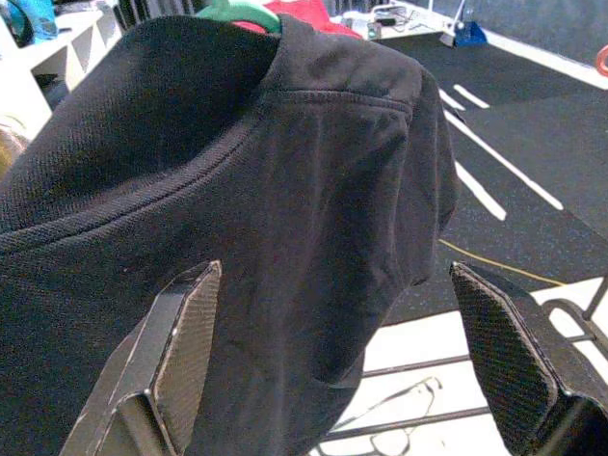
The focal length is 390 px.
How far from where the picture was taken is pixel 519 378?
0.08m

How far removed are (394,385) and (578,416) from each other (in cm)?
89.7

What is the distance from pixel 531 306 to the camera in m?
0.08

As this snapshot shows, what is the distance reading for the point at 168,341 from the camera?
0.254 feet

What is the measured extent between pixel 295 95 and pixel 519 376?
0.12 meters

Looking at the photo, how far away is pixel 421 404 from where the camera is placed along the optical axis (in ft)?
2.84

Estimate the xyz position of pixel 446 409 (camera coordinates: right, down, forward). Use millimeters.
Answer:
(310, 393, 855)

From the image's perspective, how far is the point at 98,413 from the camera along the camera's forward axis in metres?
0.06

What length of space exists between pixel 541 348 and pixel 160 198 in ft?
0.35

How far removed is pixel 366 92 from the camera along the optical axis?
19.0 centimetres

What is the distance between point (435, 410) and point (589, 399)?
0.91 metres

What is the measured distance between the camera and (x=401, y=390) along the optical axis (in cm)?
88.1

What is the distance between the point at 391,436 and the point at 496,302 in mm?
867

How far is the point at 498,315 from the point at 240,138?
0.10 meters

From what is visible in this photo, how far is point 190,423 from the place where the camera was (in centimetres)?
8.1

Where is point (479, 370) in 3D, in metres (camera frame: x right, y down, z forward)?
(0.043, 0.035, 0.096)

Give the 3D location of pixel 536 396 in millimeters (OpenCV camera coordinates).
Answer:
(42, 30, 71)

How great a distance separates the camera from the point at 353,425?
851 mm
